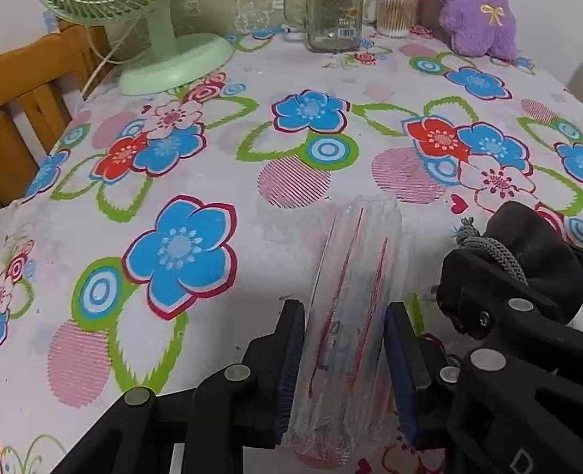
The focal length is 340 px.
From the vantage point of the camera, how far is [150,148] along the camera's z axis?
0.959 ft

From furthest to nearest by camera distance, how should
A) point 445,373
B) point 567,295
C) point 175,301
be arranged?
point 175,301, point 567,295, point 445,373

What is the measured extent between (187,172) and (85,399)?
187mm

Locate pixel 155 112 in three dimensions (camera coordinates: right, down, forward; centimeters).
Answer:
(-15.7, -13.6, 33.8)

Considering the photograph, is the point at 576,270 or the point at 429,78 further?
the point at 429,78

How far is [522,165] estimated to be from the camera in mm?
236

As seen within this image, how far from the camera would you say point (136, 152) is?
29.1cm

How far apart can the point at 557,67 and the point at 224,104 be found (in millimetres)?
742

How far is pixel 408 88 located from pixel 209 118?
0.211 m

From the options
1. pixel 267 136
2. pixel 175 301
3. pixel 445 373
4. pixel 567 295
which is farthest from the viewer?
pixel 267 136

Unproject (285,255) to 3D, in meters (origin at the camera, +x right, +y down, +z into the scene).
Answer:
(-0.004, 0.011, 0.205)

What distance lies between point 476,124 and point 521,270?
23.6 centimetres

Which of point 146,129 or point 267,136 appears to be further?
point 146,129

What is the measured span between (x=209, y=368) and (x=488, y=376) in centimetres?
14.8

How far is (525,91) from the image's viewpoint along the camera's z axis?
1.053 feet

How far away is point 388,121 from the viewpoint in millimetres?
283

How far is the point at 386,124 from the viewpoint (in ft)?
0.919

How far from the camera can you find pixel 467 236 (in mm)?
122

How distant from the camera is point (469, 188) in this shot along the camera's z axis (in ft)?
0.737

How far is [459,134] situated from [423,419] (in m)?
0.271

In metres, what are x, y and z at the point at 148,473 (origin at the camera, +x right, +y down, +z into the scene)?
(-0.033, 0.051, 0.055)

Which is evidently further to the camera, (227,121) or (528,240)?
(227,121)

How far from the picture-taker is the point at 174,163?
274 millimetres
